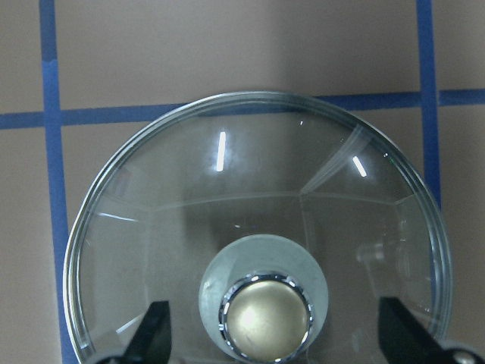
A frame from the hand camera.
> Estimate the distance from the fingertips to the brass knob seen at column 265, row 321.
about 0.006 m
